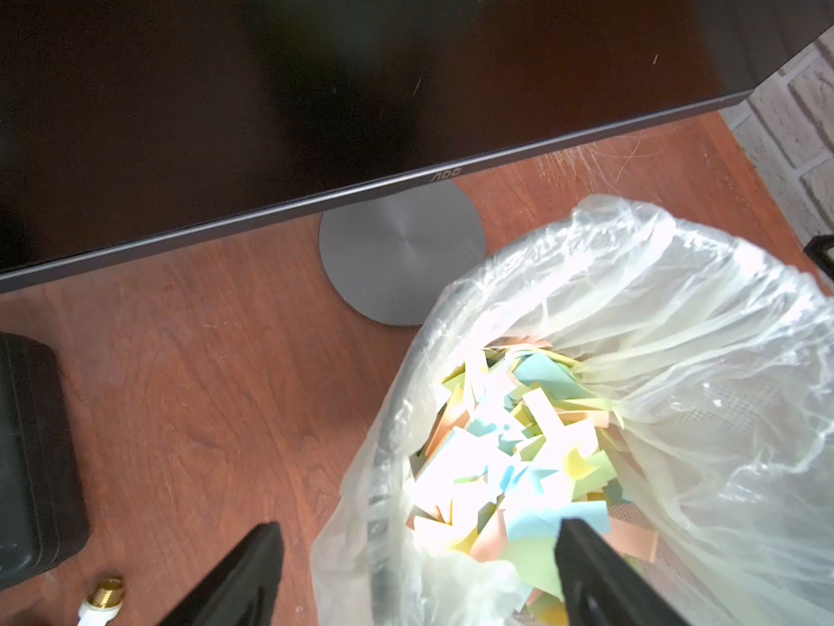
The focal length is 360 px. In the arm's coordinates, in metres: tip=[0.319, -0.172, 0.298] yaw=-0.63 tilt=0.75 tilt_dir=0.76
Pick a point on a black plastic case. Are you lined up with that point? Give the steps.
Black plastic case: at (1, 504)
Where the gripper would land if it went straight down: (377, 455)
Gap right in the picture ~ -0.273 m
Gap up in the picture ~ -0.025 m
Picture right, in the arm's axes = (cos(yaw), sin(yaw)) = (cos(-0.63), sin(-0.63)) = (0.808, -0.589)
Picture up, in the arm's axes = (-sin(yaw), cos(yaw)) = (0.589, 0.808)
Move = gap right * picture right + gap up * picture up = -0.273 * (0.808, -0.589) + (-0.025) * (0.589, 0.808) = (-0.235, 0.141) m
New position = tip + move = (0.319, -0.172) + (-0.235, 0.141) = (0.084, -0.031) m
Distance to move = sqrt((-0.235)**2 + 0.141**2) = 0.274 m
Lined up (within 0.02 m)? 0.274 >= 0.02, so no
